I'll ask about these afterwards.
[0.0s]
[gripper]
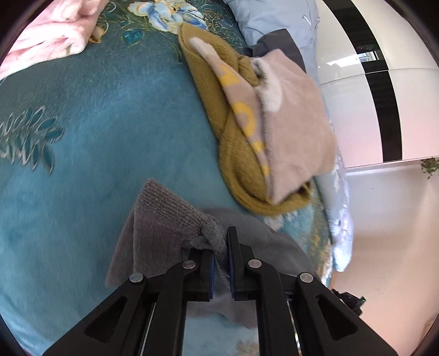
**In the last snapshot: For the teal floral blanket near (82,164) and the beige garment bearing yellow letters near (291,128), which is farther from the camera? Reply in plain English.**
My answer is the beige garment bearing yellow letters.

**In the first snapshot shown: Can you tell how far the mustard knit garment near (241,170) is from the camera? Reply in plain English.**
Close to 241 mm.

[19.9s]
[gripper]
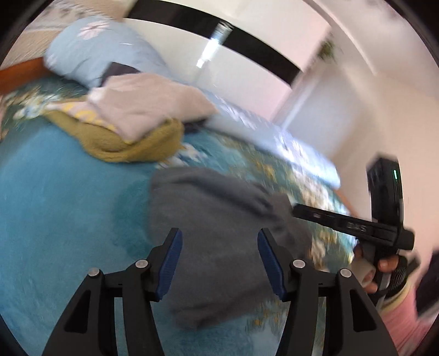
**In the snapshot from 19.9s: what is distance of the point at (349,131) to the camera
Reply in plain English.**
About 1883 mm.

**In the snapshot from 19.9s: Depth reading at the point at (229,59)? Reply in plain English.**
About 1356 mm from the camera.

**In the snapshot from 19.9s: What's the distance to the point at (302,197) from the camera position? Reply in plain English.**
Approximately 549 mm.

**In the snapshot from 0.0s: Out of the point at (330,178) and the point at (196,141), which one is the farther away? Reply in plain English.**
Farther: the point at (330,178)

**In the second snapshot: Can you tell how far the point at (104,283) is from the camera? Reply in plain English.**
That's 60 mm.

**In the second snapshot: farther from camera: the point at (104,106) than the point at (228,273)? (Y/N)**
Y

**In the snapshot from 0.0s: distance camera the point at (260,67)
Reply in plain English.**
Looks like 245 mm.

